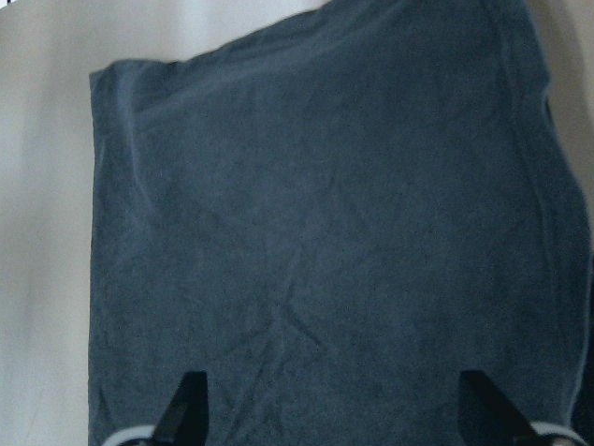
Q1. What depth does the camera see the spot at pixel (505, 295) at? In mm, please. Format: JSON
A1. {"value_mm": 217}

Q2. Need depth of the spot at pixel (569, 57) from the camera. In mm, please. Format: JSON
A2. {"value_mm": 241}

Q3. What's the depth of the spot at pixel (546, 350) in this frame? In mm, please. Format: JSON
A3. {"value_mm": 204}

Q4. Is the spot at pixel (16, 349) nearer the camera than the spot at pixel (202, 161), or is it the reverse? Format: JSON
A4. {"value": "spot at pixel (202, 161)"}

Q5. Not the pixel distance, the real one: how far is the spot at pixel (505, 295) from the spot at pixel (16, 349)? In mm, please. Format: JSON
A5. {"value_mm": 430}

Q6. Estimate the distance between the camera and the spot at pixel (89, 194). In mm, please. Format: JSON
A6. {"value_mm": 424}

Q7. distance camera the spot at pixel (400, 245)
In mm, please. Format: JSON
A7. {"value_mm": 248}

